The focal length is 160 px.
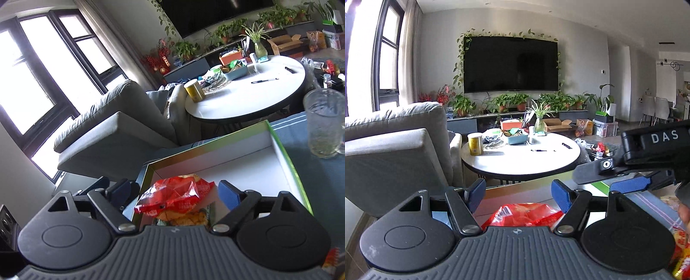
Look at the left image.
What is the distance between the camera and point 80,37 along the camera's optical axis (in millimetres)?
1429

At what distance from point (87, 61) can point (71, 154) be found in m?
1.451

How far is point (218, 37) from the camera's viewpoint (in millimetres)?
1755

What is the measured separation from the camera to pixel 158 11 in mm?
1670

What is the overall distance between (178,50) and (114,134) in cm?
194.1

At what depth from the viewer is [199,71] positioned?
6.697 feet

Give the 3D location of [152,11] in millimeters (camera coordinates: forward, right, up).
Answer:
(1678, -307, 1880)

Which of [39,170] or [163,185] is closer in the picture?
[163,185]

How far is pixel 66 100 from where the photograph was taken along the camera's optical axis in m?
1.159

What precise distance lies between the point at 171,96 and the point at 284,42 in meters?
1.842

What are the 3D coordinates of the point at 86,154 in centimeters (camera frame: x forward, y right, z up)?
(56.2, -34.1, -4.0)

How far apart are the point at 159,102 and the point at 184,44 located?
1591 millimetres

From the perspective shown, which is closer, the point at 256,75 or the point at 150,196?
the point at 150,196

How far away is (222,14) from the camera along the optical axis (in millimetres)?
1605

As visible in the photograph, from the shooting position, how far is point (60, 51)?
120.0 centimetres

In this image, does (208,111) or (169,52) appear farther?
(169,52)

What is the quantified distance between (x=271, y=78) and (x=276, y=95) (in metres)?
0.172

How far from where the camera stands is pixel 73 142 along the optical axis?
609 millimetres

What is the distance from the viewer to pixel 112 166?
69.3 cm

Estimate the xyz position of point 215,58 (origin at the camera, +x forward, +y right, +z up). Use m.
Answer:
(1.911, 0.563, 1.158)

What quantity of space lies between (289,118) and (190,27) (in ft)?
7.128

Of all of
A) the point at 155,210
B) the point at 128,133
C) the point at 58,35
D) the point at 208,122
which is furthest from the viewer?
the point at 58,35

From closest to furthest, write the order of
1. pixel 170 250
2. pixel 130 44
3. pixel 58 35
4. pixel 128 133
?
pixel 170 250
pixel 128 133
pixel 58 35
pixel 130 44
